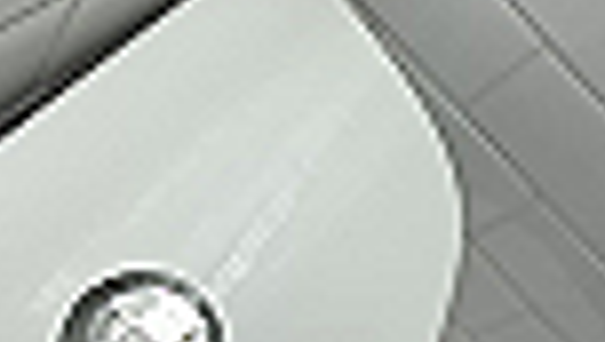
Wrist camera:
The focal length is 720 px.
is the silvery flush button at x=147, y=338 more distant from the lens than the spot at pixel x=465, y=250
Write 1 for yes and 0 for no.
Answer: 0
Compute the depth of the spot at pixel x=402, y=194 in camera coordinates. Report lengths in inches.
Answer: approximately 13.5 in
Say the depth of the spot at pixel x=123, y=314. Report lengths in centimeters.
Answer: approximately 25.5 cm
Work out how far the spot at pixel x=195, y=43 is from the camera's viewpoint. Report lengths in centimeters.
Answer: approximately 32.3 cm
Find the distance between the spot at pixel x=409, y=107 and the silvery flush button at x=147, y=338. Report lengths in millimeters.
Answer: approximately 184 mm
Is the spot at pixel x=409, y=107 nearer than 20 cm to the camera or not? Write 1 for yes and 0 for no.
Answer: 0
